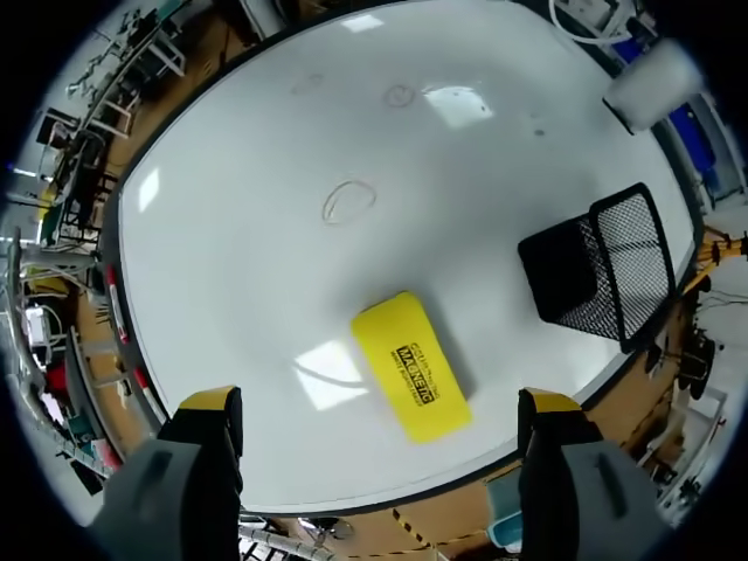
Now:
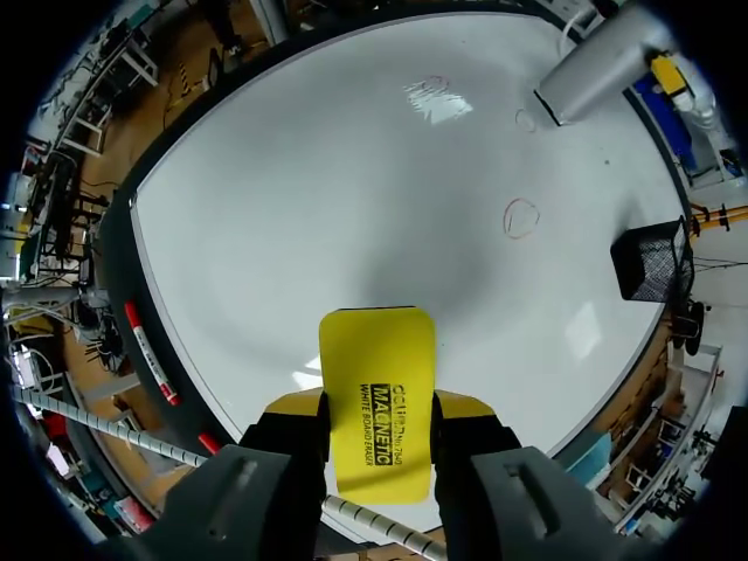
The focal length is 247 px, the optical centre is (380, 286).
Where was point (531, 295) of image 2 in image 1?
[346, 289]
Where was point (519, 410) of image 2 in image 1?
[338, 420]
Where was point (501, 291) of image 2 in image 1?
[308, 280]
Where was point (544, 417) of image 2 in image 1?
[378, 442]
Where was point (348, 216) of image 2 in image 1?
[210, 211]
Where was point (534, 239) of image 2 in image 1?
[361, 224]
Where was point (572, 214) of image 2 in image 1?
[438, 194]
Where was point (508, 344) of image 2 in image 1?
[315, 339]
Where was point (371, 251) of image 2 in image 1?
[216, 238]
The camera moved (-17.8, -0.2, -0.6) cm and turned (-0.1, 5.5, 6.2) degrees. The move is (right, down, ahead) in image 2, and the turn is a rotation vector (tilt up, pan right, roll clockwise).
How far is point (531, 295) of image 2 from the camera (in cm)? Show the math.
In image 1: (346, 289)
Lens distortion: too large to triangulate
Estimated depth ≈ 19.1 cm
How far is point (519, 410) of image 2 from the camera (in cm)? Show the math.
In image 1: (338, 420)
Lens distortion: too large to triangulate
Estimated depth ≈ 19.1 cm
